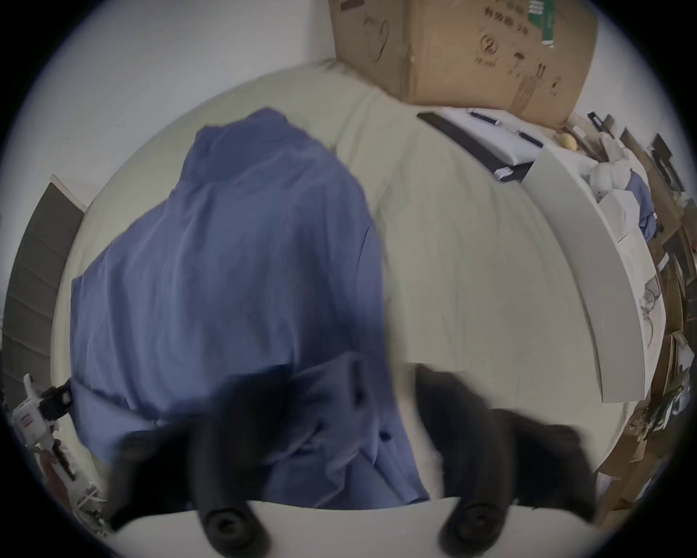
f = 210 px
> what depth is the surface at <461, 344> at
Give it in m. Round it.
0.12 m.
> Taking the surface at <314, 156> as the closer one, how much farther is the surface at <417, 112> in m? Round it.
0.05 m.
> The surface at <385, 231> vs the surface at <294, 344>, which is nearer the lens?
The surface at <294, 344>.
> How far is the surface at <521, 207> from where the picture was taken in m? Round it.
0.15 m.
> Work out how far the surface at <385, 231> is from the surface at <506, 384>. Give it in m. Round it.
0.14 m.
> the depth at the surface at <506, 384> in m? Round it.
0.10 m.
